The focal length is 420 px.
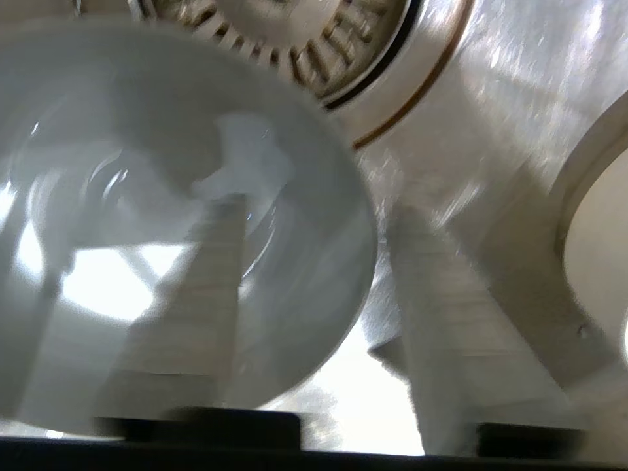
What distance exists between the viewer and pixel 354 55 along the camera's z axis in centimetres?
14.3

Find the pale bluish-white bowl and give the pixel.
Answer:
(119, 216)

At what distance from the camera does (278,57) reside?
140mm

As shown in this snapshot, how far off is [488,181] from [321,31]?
0.304 ft

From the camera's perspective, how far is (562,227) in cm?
19.6

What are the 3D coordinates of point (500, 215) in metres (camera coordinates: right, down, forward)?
(0.079, -0.009, 0.188)

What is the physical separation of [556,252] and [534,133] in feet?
0.200

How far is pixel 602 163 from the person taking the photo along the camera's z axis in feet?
0.598

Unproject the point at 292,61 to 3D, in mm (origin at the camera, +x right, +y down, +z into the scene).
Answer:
(-8, -58, 140)

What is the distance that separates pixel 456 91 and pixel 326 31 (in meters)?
0.056

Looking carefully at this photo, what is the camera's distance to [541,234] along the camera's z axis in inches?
7.70

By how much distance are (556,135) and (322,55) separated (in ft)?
0.334

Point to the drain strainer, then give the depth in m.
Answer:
(309,39), 0.138 m

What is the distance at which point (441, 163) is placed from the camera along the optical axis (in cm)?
17.4

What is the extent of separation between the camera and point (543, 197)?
0.615ft

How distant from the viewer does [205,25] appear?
0.132 m
